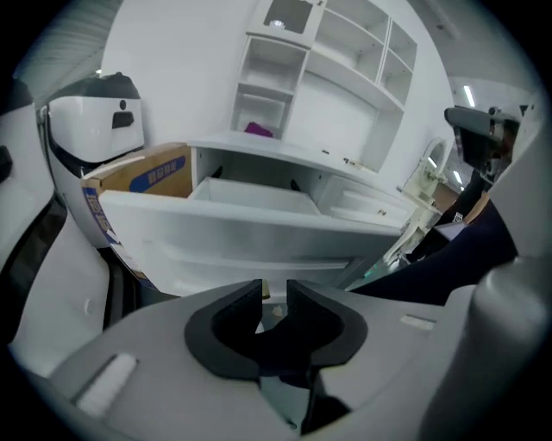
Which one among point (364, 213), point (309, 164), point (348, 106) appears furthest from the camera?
point (348, 106)

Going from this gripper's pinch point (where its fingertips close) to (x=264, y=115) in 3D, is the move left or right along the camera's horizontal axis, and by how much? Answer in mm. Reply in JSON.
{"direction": "left", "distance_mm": 76}

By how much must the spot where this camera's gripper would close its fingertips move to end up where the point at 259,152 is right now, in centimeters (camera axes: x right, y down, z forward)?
(-4.8, -21.5, 18.4)

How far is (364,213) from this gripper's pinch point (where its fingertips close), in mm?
493

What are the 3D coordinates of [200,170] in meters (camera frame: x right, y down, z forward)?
(-0.222, -0.143, 0.340)

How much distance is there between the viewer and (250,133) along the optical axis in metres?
0.61

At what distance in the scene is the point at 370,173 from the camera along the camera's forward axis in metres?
0.67

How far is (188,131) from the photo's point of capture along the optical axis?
2.127 ft

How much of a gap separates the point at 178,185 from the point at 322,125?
95.5 cm

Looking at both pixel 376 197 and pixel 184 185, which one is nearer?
pixel 376 197

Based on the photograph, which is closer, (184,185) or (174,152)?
(174,152)

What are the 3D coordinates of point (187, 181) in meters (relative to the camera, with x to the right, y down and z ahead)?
(-0.533, -0.226, 0.686)

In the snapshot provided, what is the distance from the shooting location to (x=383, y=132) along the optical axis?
65.3 cm

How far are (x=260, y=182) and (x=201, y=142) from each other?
575 mm

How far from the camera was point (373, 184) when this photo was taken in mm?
387

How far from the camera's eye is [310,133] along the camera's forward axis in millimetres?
766

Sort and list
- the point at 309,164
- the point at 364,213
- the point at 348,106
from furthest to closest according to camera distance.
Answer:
the point at 348,106, the point at 364,213, the point at 309,164

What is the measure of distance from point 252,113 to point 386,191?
0.82 metres

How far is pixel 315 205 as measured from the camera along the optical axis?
0.40m

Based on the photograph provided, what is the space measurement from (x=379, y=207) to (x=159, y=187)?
0.93m

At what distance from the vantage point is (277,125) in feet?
2.34

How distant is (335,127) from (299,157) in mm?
716

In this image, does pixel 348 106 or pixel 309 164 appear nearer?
pixel 309 164

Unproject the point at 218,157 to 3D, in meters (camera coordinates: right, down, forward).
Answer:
(-0.237, -0.256, 0.487)

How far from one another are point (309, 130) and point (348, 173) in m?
0.60

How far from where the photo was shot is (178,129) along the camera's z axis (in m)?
0.63
